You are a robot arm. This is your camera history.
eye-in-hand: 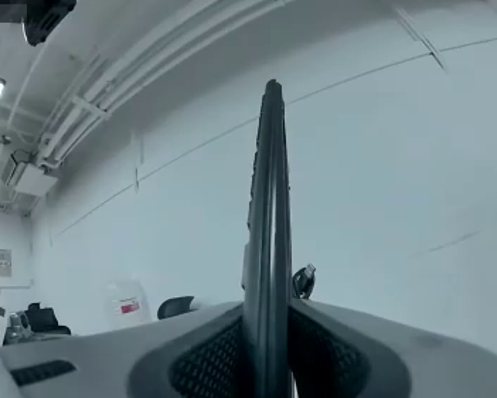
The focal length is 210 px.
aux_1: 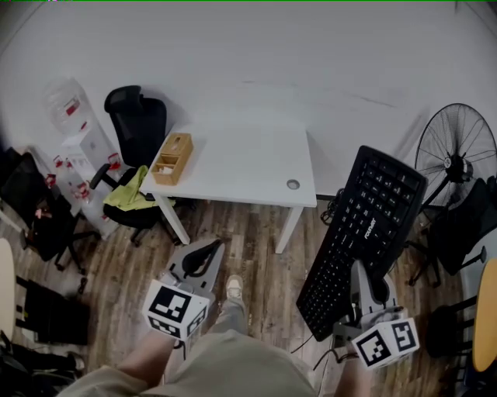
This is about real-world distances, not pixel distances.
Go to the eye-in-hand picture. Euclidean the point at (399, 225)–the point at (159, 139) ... 1.9 m
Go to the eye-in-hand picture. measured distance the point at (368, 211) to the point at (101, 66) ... 2.6 m
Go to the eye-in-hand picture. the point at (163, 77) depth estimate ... 2.0 m
